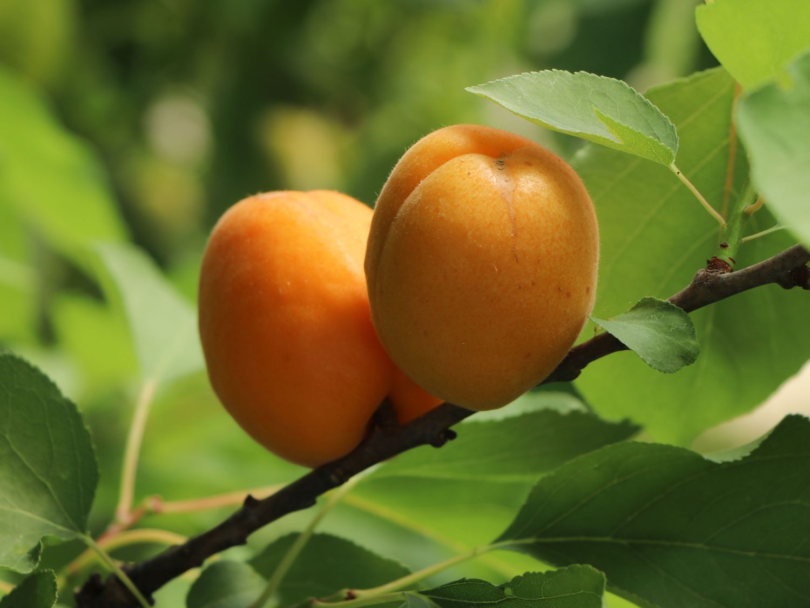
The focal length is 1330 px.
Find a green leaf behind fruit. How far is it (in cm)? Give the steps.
Pixel: (656, 334)
Endpoints: (591, 316), (699, 353)
Span in pixels = √((699 − 591)² + (353 − 316)²) = 114 px
Physical span ≈ 1.9 cm
Depth = focal length × physical span ÷ span in pixels = 1330 × 1.9 ÷ 114 = 22.2 cm
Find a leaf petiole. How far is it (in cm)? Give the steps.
Pixel: (698, 195)
Endpoints: (670, 165), (725, 226)
Span in pixels = √((725 − 670)² + (226 − 165)²) = 82 px
Physical span ≈ 1.4 cm
Depth = focal length × physical span ÷ span in pixels = 1330 × 1.4 ÷ 82 = 22.7 cm
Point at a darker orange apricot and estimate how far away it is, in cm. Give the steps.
Pixel: (294, 324)
Endpoints: (272, 193), (321, 463)
Span in pixels = √((321 − 272)² + (463 − 193)²) = 274 px
Physical span ≈ 5.2 cm
Depth = focal length × physical span ÷ span in pixels = 1330 × 5.2 ÷ 274 = 25.2 cm
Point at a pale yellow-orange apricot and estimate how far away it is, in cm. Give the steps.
Pixel: (479, 264)
Endpoints: (472, 407), (487, 127)
Span in pixels = √((487 − 472)² + (407 − 127)²) = 280 px
Physical span ≈ 4.8 cm
Depth = focal length × physical span ÷ span in pixels = 1330 × 4.8 ÷ 280 = 22.8 cm
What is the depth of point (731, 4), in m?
0.241
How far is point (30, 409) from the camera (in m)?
0.265
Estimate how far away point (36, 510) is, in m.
0.267
